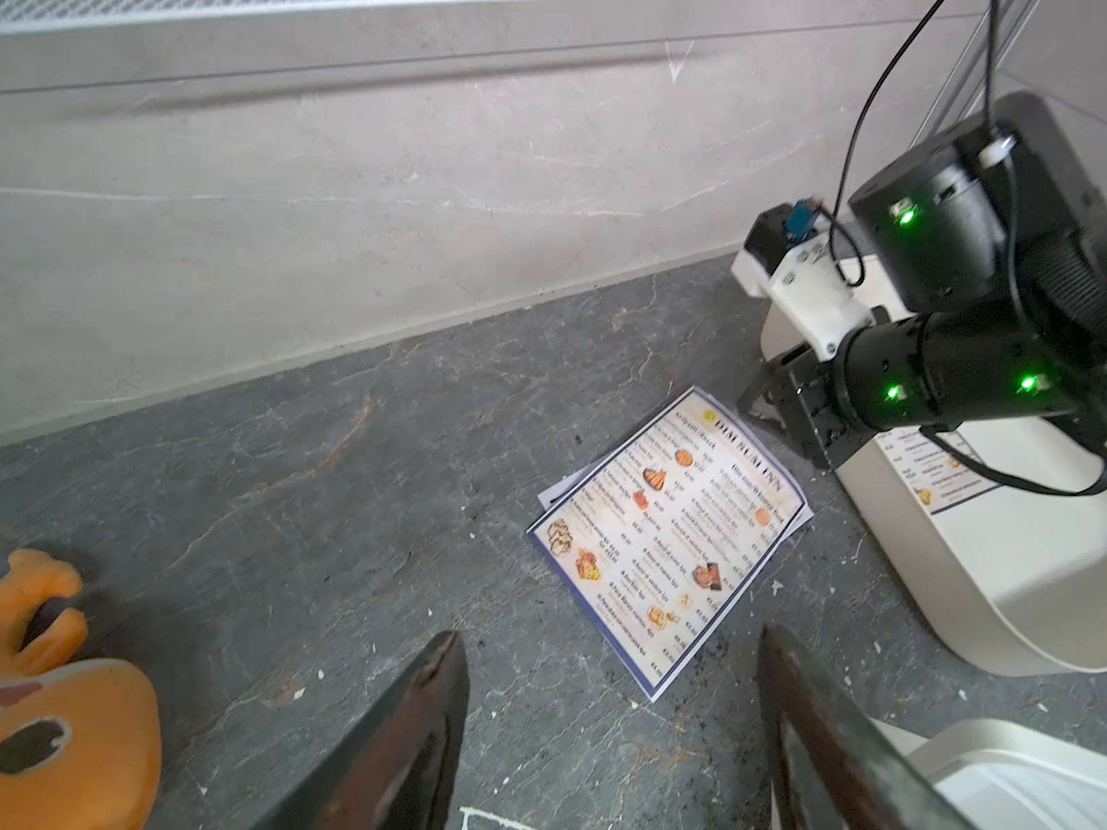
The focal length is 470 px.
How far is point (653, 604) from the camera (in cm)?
35.2
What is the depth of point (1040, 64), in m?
0.56
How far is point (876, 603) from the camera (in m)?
0.37
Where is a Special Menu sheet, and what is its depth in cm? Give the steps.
Location: (665, 531)
Edge pixels: (590, 613), (766, 451)
Span in pixels = sqrt((766 - 590)^2 + (613 - 451)^2) = 239 px
Physical span: about 21.1 cm
Depth = focal length * physical span / span in pixels = 470 * 21.1 / 239 = 41.5 cm
